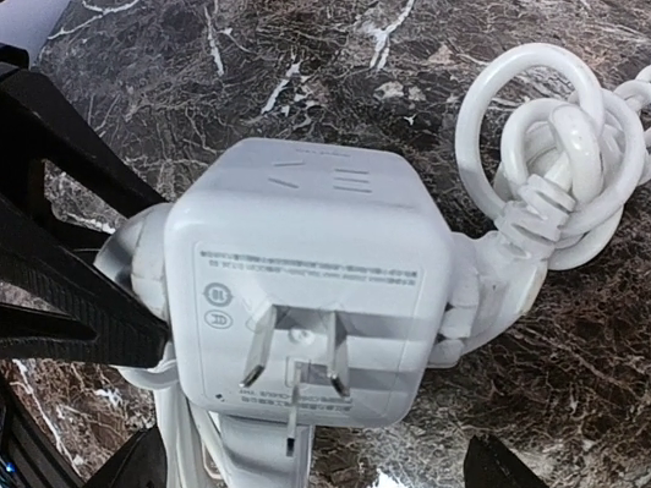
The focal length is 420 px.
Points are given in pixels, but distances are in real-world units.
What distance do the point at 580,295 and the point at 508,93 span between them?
0.351 feet

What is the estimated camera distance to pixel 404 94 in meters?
0.215

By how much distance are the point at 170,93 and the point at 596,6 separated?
0.293m

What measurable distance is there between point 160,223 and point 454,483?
0.554ft

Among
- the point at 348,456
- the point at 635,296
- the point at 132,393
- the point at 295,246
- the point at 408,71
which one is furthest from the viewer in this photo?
the point at 132,393

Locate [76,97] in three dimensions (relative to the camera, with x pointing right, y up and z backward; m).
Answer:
(-0.246, 0.145, -0.347)

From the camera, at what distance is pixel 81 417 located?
0.259m

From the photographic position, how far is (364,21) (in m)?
0.235

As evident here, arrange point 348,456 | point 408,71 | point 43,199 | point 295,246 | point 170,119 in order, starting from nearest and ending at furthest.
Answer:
point 295,246, point 43,199, point 348,456, point 408,71, point 170,119

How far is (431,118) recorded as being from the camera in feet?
0.677

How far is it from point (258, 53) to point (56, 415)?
0.317 meters

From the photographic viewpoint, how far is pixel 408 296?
0.252 feet

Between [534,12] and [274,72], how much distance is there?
16.4cm

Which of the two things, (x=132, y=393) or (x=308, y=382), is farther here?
(x=132, y=393)

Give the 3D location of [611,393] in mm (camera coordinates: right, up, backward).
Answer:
(127, -66, -148)

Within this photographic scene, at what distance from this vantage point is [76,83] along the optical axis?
1.158 feet

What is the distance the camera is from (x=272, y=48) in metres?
0.258

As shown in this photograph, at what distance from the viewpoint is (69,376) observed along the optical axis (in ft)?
0.890

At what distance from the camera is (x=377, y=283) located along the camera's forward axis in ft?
0.248

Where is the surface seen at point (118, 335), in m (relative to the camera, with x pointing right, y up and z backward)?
(-0.047, -0.021, -0.085)

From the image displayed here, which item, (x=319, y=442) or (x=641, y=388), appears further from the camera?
(x=319, y=442)

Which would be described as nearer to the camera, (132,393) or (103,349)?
(103,349)
